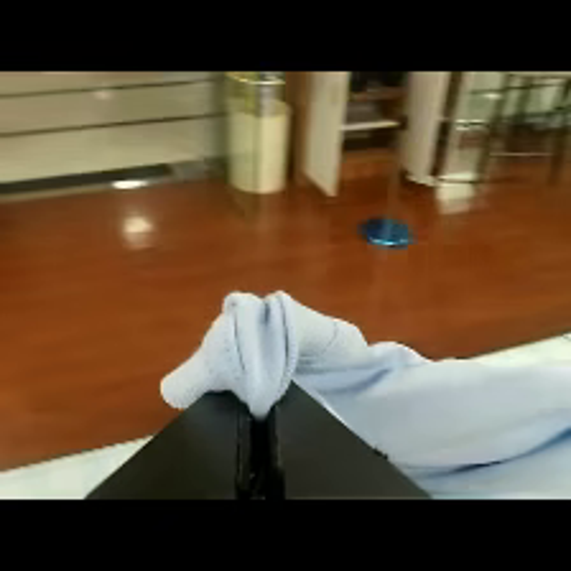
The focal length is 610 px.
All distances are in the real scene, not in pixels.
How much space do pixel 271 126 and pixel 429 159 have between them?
2.238ft

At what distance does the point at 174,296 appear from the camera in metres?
1.814

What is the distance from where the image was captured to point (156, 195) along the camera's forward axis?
7.566ft

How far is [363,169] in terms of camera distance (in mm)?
2504

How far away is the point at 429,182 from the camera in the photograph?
2.485 m

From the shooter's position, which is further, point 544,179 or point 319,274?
point 544,179

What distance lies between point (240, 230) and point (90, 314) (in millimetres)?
642

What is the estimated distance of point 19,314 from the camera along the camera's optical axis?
67.43 inches

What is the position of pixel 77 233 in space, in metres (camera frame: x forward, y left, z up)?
(2.065, 0.636, 0.210)

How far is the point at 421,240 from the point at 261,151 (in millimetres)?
670

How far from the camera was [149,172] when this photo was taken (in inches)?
92.83

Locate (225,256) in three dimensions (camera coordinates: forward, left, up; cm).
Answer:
(200.8, 13.3, 12.9)

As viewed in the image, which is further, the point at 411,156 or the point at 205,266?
the point at 411,156

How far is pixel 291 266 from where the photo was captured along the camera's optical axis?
6.490 feet

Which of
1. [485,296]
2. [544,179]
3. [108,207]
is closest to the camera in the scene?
[485,296]

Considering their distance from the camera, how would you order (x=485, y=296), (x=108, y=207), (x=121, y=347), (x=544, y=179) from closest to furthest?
(x=121, y=347), (x=485, y=296), (x=108, y=207), (x=544, y=179)

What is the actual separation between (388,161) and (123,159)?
1.070 m

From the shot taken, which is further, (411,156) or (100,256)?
(411,156)

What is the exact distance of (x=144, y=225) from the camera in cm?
212.9

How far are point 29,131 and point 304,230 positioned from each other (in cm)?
100.3

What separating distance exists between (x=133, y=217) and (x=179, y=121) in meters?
0.427

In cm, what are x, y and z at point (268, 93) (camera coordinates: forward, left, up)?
(214.4, -0.9, 71.0)

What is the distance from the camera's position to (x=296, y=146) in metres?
2.348
